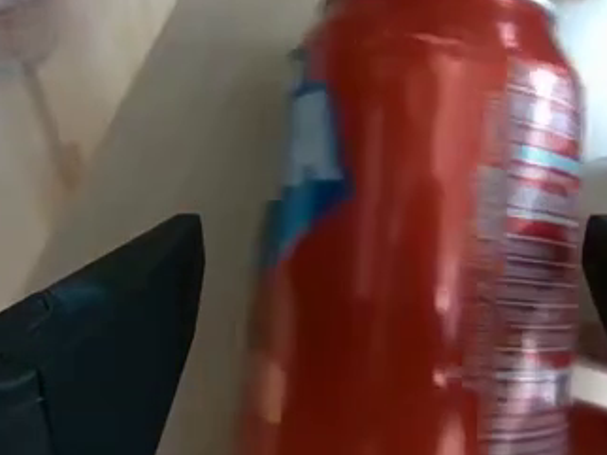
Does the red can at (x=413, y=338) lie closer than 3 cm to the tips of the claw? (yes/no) yes
